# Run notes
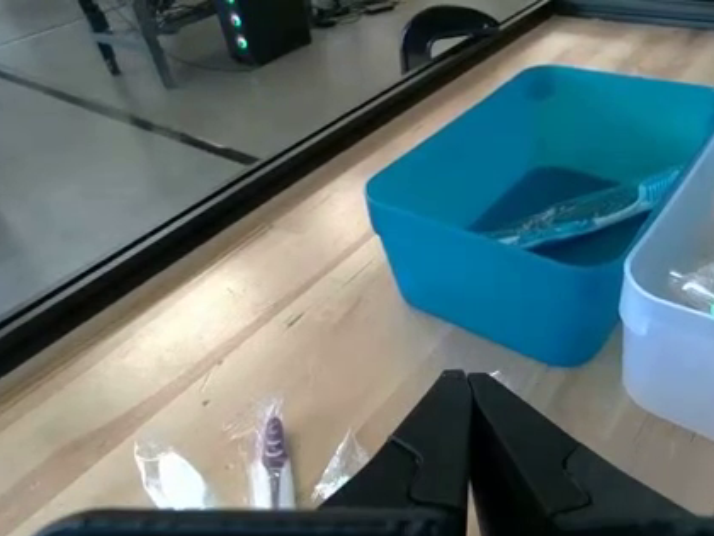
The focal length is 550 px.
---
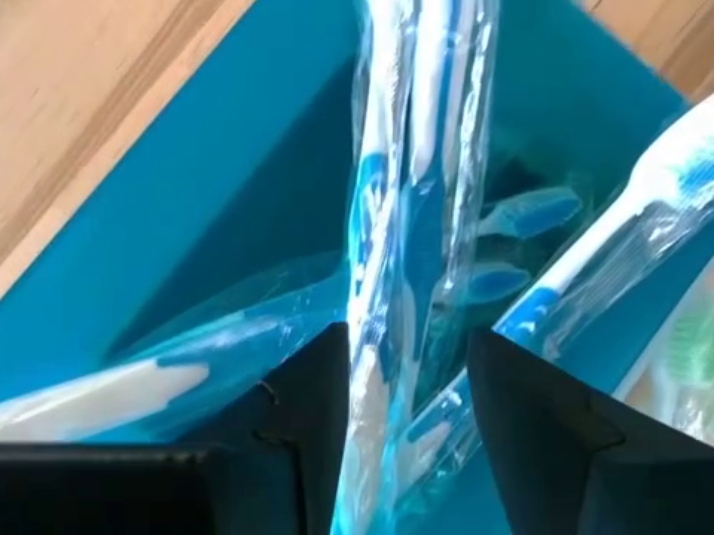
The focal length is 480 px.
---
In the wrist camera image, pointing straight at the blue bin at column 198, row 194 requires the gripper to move up.
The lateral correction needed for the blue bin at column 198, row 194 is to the left.
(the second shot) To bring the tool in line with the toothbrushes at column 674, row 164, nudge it right.
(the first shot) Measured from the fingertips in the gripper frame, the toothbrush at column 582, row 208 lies 8.9 cm to the right, 0.1 cm up and 23.4 cm forward.
